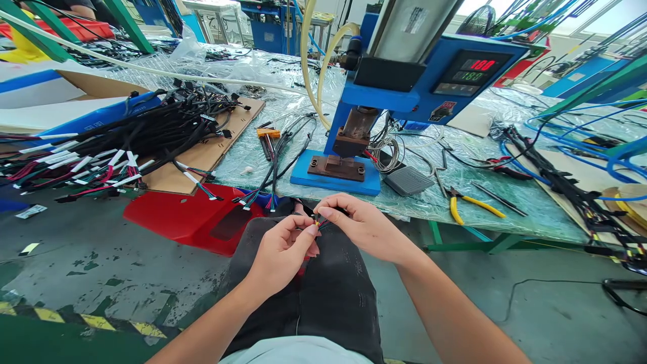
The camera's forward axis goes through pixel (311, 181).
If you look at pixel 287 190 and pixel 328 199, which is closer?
pixel 328 199

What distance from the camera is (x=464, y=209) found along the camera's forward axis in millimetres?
362

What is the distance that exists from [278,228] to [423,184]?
1.137ft

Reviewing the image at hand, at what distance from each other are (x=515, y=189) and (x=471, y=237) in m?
1.104

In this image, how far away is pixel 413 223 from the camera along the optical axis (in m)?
1.174

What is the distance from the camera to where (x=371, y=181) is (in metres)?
0.362

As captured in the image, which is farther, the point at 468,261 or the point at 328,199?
the point at 468,261

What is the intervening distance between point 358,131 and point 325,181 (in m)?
0.157

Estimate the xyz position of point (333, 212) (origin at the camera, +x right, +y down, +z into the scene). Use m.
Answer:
(0.030, 0.056, 0.215)

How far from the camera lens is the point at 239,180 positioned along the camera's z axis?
0.354 meters

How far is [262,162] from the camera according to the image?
397 millimetres

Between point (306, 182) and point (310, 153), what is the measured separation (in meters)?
0.111

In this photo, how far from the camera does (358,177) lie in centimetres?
35.2

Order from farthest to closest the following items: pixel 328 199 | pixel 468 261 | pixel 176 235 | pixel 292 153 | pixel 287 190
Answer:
pixel 468 261 → pixel 176 235 → pixel 292 153 → pixel 287 190 → pixel 328 199

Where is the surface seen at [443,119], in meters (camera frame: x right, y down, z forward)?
(0.189, -0.117, 0.227)

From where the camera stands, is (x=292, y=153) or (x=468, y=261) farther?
(x=468, y=261)

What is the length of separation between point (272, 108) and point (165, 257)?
48.22 inches

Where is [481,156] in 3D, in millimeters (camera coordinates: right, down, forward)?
(537, -103, 499)

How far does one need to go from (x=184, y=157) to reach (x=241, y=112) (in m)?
0.292

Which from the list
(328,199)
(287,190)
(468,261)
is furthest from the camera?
(468,261)

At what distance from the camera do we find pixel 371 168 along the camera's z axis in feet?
1.240

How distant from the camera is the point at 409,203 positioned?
357 millimetres

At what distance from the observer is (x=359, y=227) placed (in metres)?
0.189
